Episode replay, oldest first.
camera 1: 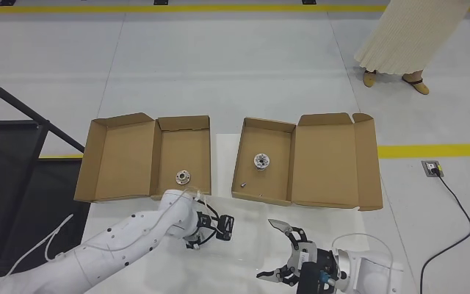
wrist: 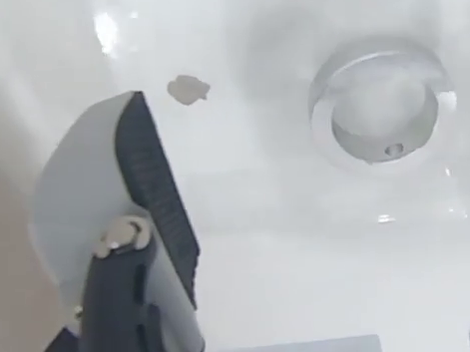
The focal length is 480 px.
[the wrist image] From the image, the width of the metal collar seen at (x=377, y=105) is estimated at 5.2 centimetres.
